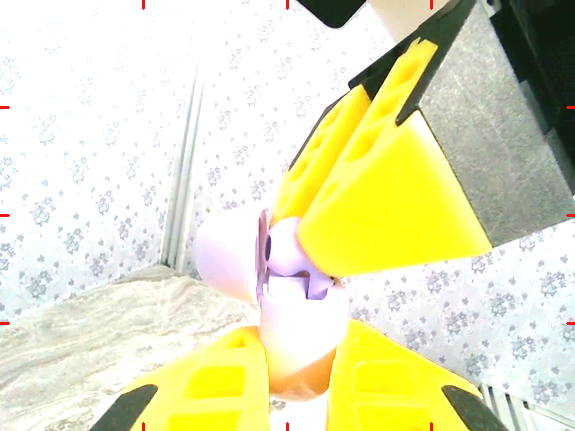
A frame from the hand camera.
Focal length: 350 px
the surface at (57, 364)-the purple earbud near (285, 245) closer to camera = purple earbud near (285, 245)
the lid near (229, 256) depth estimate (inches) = 3.0
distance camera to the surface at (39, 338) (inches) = 20.4
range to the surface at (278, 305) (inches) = 3.0
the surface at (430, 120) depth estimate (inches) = 2.7
